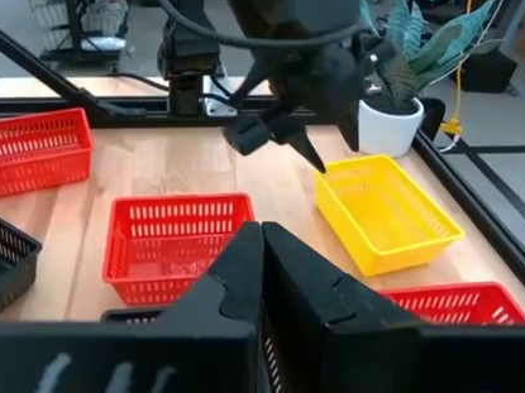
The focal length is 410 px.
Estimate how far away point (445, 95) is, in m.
2.643
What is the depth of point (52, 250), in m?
0.455
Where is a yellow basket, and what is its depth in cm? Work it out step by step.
Position in the image: (392, 228)
Edge pixels: (350, 159), (420, 263)
Span in pixels = sqrt((420 - 350)^2 + (263 - 159)^2) = 125 px
Actual span ≈ 14.8 cm
Distance from the camera = focal length * actual span / span in pixels = 410 * 14.8 / 125 = 48.5 cm
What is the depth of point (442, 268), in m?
0.462
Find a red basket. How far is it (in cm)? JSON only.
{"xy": [19, 161], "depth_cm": 49.2}
